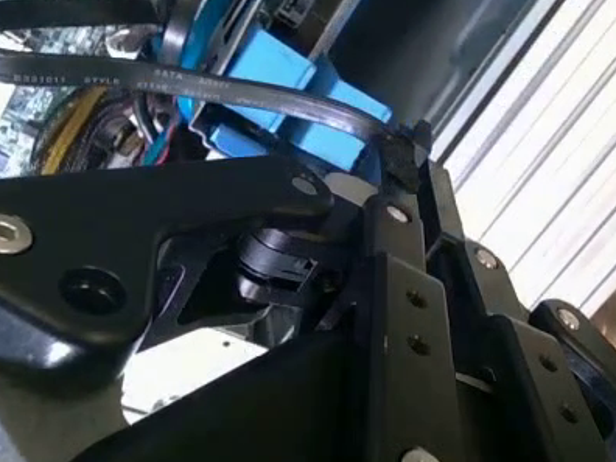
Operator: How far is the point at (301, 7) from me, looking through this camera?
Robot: Roughly 18.6 centimetres from the viewpoint.
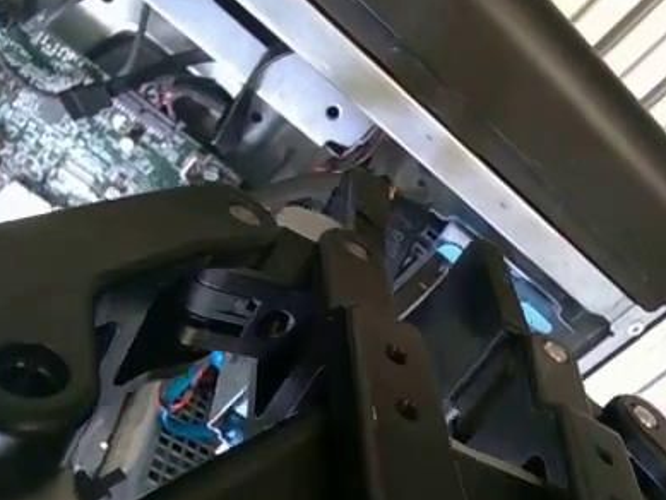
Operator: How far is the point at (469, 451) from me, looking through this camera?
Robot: Roughly 9.0 centimetres from the viewpoint.
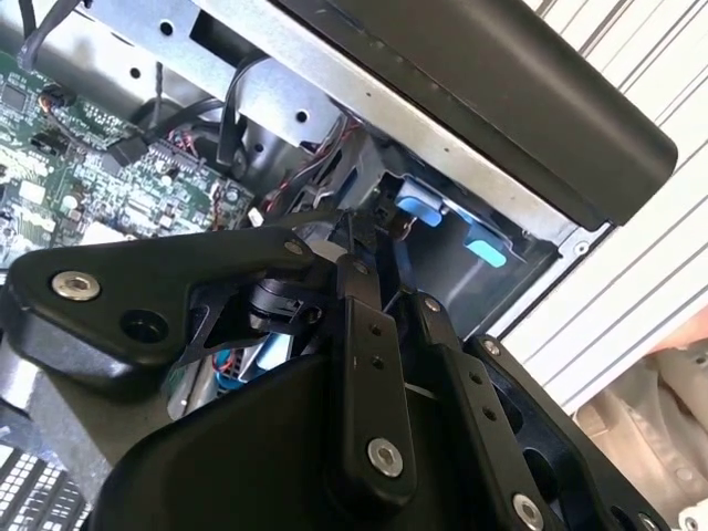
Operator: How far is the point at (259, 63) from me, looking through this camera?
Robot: Roughly 17.6 centimetres from the viewpoint.
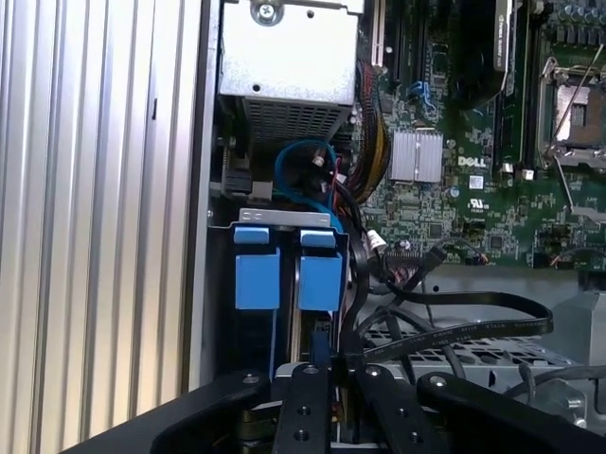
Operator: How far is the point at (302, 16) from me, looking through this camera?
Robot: Roughly 17.0 centimetres from the viewpoint.
